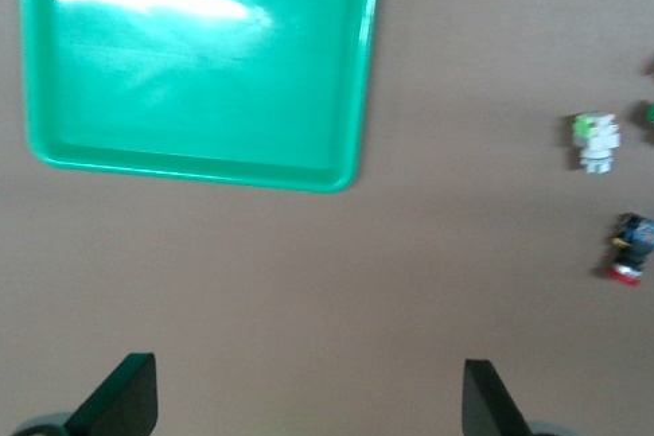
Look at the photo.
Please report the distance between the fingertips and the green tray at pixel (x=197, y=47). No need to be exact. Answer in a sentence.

That's about 45 cm.

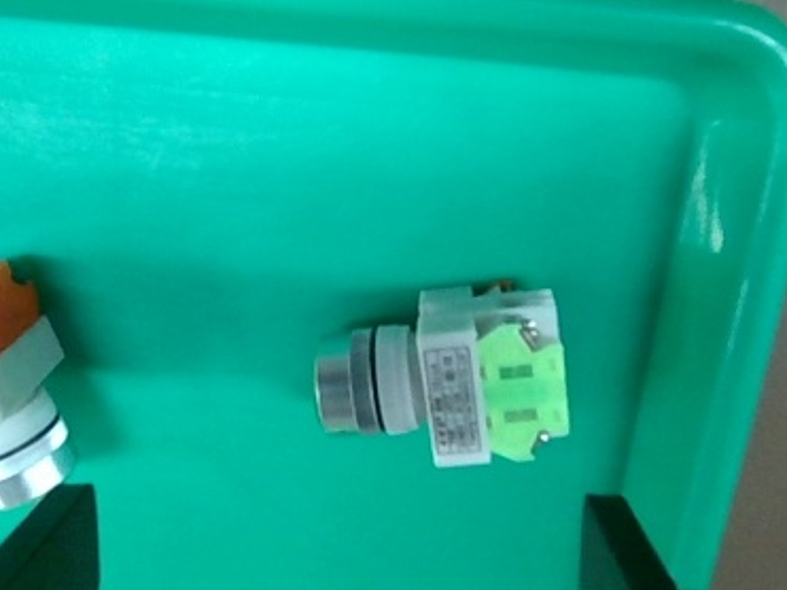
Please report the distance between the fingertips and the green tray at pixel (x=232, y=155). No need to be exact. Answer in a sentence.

That's about 10 cm.

